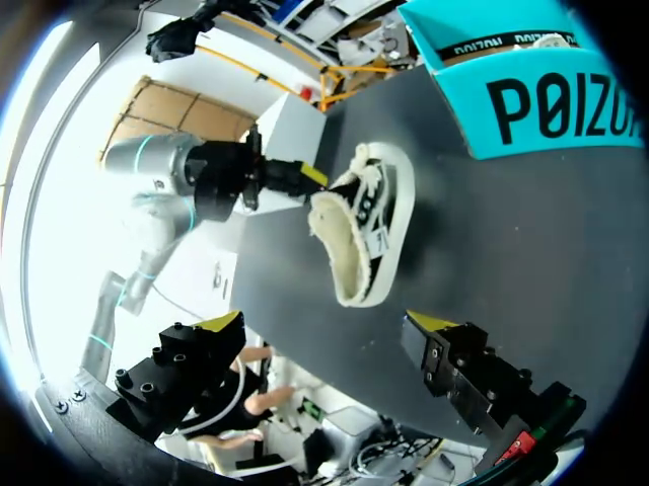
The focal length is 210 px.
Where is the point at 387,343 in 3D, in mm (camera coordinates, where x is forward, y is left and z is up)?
(269, -90, -146)

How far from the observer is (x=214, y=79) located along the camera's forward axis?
1332mm

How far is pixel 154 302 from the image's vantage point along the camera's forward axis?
1162 millimetres

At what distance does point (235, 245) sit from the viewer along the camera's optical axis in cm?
158.0

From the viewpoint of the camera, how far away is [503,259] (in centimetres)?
18.2

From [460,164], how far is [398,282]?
19.4cm

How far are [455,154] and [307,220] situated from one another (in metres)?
0.342

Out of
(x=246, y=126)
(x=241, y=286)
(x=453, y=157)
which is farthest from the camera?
(x=246, y=126)

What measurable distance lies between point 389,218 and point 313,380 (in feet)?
4.714

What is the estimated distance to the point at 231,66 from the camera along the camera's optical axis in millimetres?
1411

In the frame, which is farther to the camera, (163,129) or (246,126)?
(246,126)

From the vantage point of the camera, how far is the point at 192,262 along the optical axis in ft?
4.494

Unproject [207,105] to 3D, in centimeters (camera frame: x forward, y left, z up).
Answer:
(125.4, 91.5, 105.6)

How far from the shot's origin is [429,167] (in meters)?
0.286

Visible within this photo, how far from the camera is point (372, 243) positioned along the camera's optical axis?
263 mm

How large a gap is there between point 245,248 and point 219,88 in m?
1.646

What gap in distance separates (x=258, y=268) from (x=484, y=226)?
592 mm

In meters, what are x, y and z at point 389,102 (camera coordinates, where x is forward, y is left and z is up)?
(0.379, -0.141, 0.298)

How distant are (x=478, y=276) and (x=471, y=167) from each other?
14.8 centimetres

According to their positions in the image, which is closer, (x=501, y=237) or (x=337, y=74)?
(x=501, y=237)

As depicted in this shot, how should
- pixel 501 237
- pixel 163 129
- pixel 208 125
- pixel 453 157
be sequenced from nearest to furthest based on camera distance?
1. pixel 501 237
2. pixel 453 157
3. pixel 163 129
4. pixel 208 125

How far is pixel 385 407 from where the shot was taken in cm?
23.3
